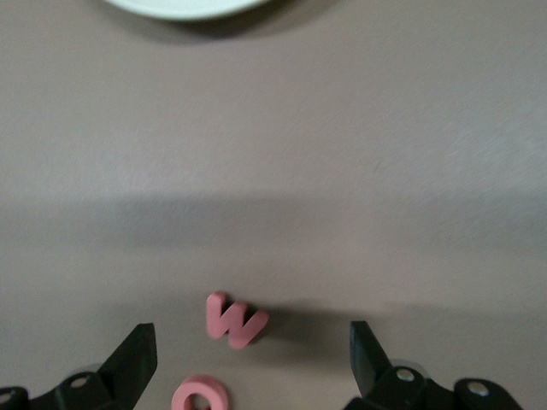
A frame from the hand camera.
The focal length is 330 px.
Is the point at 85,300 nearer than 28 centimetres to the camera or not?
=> yes
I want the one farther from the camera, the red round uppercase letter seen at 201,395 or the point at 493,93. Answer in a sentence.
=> The red round uppercase letter seen at 201,395 is the farther one.
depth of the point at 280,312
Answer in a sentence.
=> It's about 19.0 centimetres away.
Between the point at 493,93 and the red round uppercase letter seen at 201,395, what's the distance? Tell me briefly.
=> Roughly 23.7 centimetres.
